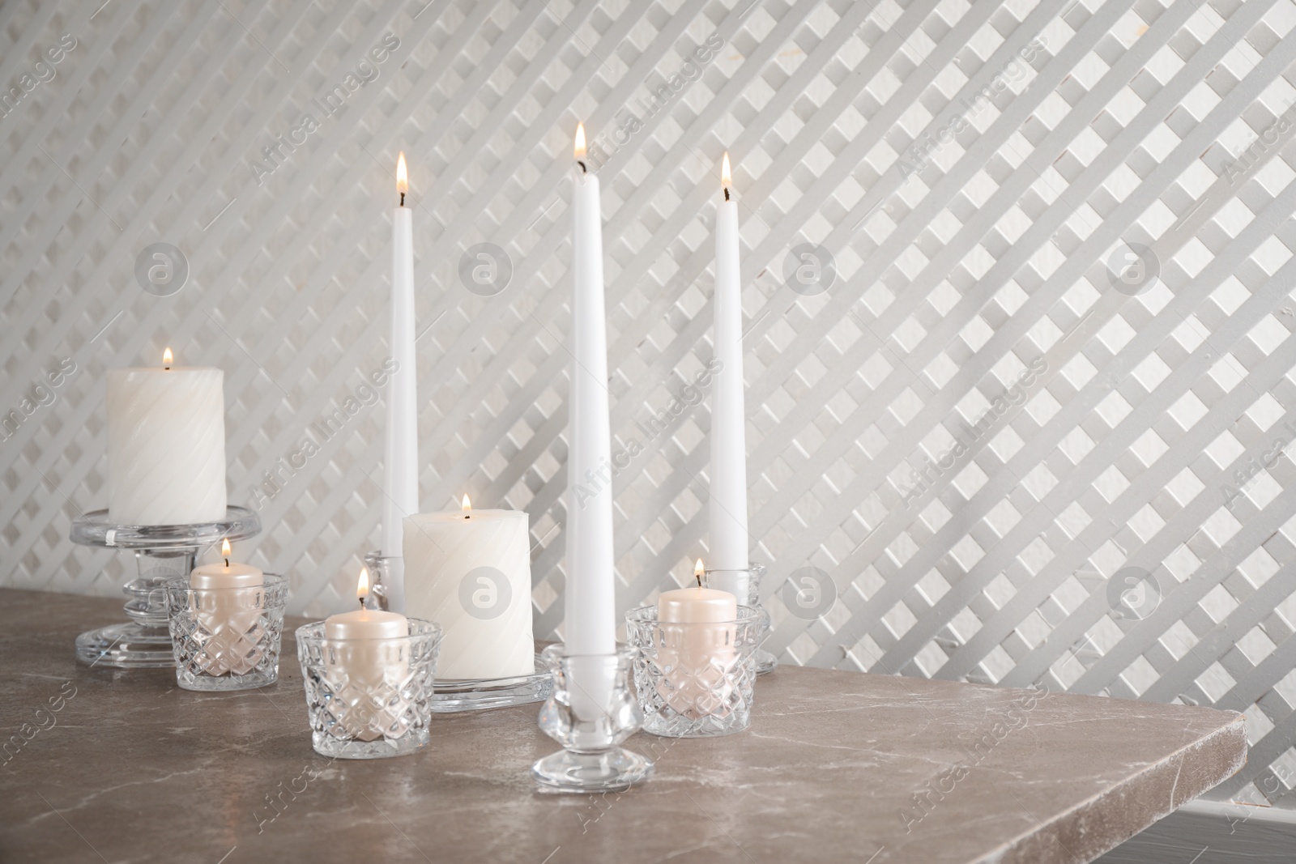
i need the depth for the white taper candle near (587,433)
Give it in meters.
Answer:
0.87 m
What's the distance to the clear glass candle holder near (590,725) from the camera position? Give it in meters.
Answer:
0.92 m
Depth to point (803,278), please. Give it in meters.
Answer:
1.35 m
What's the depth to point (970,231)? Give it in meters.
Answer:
1.29 m
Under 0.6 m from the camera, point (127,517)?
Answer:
no
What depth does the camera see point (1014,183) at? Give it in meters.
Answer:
1.27 m
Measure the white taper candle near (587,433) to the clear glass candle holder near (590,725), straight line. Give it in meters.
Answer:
0.15 m
